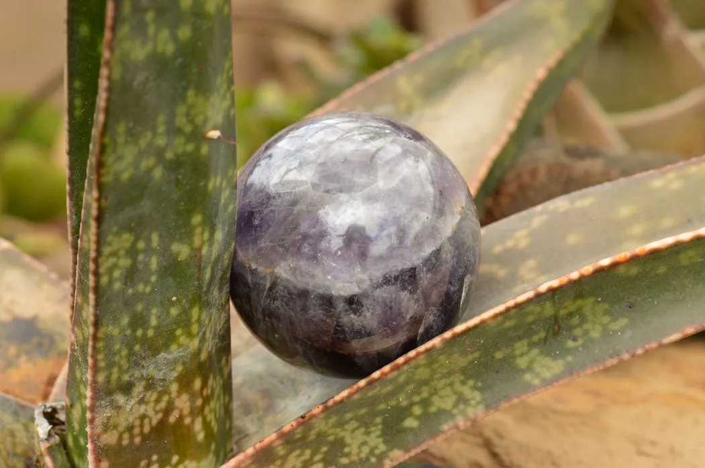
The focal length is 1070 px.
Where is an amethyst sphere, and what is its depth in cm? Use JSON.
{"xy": [352, 243], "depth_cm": 22.1}
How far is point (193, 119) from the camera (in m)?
0.208
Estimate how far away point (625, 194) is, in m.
0.252
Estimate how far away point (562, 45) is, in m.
0.288
